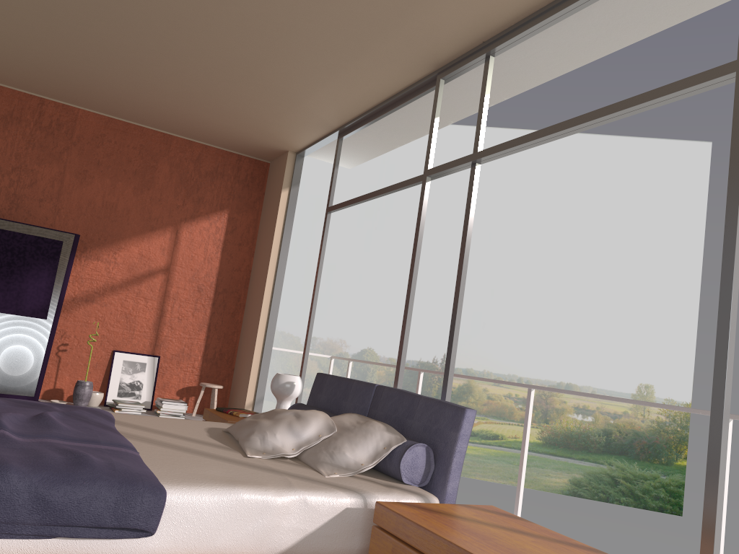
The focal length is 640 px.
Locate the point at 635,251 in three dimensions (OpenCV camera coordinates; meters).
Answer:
(9.23, -0.89, 22.22)

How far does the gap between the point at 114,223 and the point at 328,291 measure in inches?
696

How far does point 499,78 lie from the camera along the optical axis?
449 centimetres

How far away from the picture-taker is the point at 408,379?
75.5 feet

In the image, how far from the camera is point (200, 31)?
175 inches

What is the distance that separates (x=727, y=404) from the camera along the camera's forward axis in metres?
2.26

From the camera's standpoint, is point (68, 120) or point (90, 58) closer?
point (90, 58)

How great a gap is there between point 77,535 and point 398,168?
23.0 metres

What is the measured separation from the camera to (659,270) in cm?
2198

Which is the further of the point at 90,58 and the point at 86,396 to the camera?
the point at 86,396

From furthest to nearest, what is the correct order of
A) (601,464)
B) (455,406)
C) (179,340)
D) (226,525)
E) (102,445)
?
(601,464) > (179,340) > (455,406) > (102,445) > (226,525)

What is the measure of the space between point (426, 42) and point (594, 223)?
65.6 feet

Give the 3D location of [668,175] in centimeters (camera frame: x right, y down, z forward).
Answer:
(1048, -355, 2242)

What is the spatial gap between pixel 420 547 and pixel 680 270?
2237 centimetres

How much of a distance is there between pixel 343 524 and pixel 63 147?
5329 millimetres

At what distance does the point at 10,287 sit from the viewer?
566cm

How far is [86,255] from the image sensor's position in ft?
20.9

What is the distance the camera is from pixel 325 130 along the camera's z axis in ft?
19.8

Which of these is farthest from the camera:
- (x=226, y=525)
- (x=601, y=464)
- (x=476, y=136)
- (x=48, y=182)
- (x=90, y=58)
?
(x=601, y=464)

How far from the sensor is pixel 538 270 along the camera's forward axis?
22754 mm

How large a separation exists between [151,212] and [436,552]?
5.49 m

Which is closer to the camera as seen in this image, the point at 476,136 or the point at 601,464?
the point at 476,136

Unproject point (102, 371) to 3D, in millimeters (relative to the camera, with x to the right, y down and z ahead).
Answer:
(-2657, 946, 6377)
